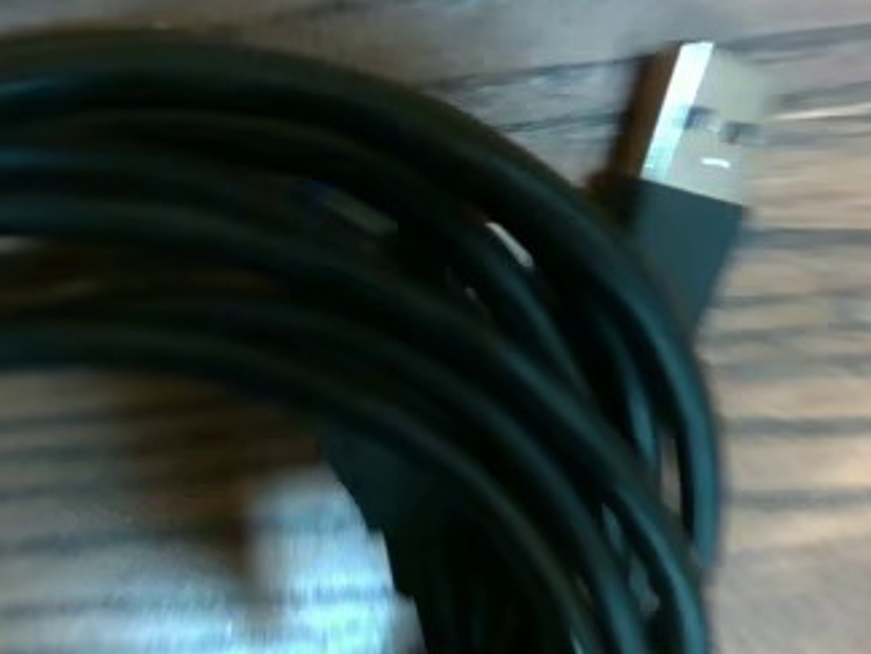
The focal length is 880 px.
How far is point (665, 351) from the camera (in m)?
0.088
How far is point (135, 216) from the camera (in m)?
0.081
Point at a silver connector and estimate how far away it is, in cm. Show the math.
Position in the image: (705, 95)
Opposite edges: (676, 187), (722, 49)
Size in pixels = √((722 - 676)² + (187 - 49)²) = 145 px
Actual size ≈ 1.4 cm
Distance = focal length × actual size / size in pixels = 880 × 1.4 / 145 = 8.5 cm
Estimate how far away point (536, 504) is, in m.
0.091
